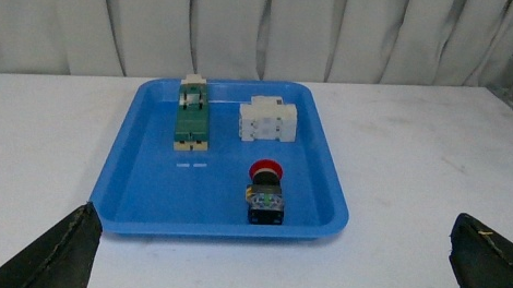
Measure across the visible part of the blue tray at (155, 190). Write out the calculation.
Physical size ≈ 26.1 cm
Opposite edges: (108, 156), (332, 161)
Size in the image = sqrt((332 - 108)^2 + (161 - 156)^2) = 224 px
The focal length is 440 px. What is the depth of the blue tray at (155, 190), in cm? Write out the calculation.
Distance = focal length * physical size / size in the image = 440 * 26.1 / 224 = 51.3 cm
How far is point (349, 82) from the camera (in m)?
0.755
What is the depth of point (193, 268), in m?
0.411
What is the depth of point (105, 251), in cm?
42.7
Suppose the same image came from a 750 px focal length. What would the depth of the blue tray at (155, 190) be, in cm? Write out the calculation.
Distance = focal length * physical size / size in the image = 750 * 26.1 / 224 = 87.4 cm
